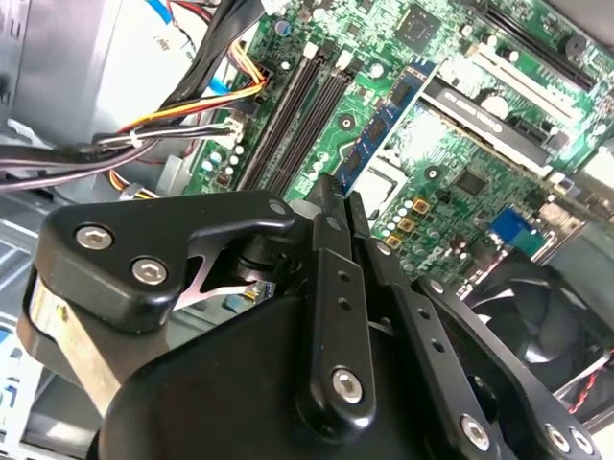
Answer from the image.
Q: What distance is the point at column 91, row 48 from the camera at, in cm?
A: It's roughly 26.5 centimeters from the lens.
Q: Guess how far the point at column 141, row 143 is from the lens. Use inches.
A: It's roughly 8.7 inches from the lens.
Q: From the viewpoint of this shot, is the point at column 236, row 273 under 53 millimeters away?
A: No.
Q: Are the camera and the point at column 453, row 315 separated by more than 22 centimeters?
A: No.
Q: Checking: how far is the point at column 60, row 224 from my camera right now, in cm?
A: It's roughly 7.5 centimeters from the lens.
